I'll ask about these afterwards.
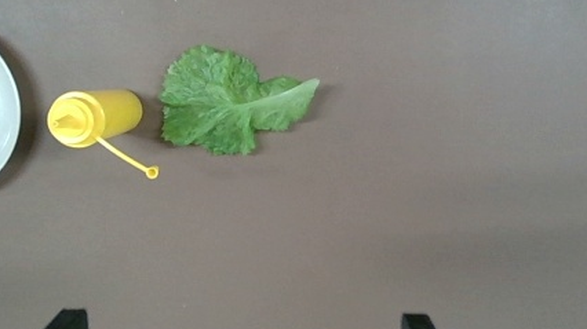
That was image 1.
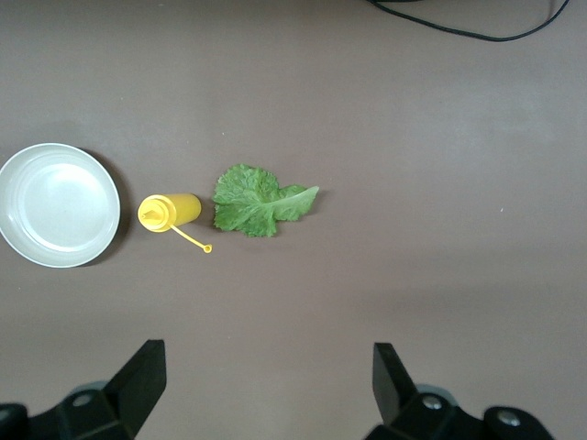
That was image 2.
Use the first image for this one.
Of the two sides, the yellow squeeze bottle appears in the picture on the left.
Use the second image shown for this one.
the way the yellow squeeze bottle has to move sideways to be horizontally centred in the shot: right.
